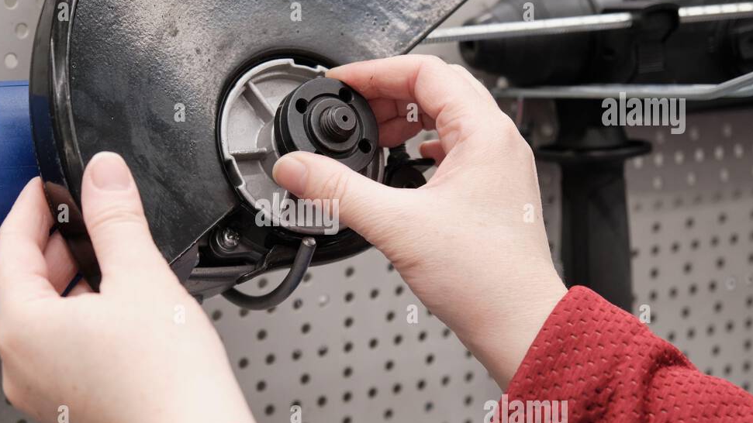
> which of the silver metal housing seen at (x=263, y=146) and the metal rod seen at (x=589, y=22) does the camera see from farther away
the metal rod
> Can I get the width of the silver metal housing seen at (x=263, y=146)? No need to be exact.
~7 cm
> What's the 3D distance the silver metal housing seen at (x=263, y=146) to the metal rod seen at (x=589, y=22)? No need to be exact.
~23 cm
